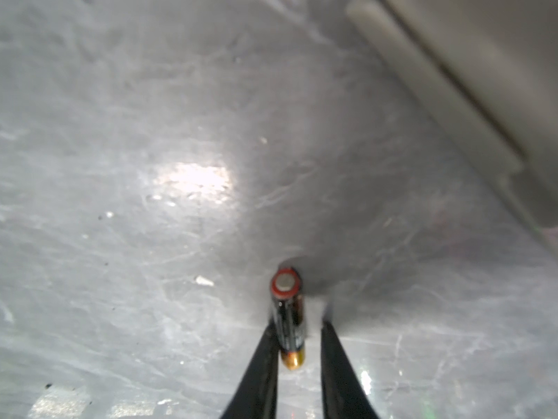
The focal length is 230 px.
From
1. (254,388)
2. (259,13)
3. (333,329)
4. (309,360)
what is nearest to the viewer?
(259,13)

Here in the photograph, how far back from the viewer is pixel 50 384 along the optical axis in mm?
144

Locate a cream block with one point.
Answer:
(490, 72)

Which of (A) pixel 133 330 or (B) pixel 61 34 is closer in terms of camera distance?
(B) pixel 61 34

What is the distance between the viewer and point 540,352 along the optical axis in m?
0.092

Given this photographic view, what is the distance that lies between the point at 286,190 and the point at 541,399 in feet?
0.584

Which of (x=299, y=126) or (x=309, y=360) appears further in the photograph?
(x=309, y=360)

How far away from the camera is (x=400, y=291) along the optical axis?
78mm

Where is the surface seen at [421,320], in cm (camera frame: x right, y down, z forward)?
(5.4, 3.9, 8.6)

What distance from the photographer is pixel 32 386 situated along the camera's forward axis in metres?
0.147

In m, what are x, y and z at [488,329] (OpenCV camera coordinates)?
(0.081, 0.044, 0.086)

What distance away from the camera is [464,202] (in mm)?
58

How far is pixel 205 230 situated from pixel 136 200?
0.77 inches

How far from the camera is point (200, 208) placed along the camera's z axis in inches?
2.63

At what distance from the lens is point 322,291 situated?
0.081 metres

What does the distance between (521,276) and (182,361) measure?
141 millimetres

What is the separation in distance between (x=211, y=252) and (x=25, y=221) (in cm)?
5.5

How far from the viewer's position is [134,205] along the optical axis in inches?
2.70
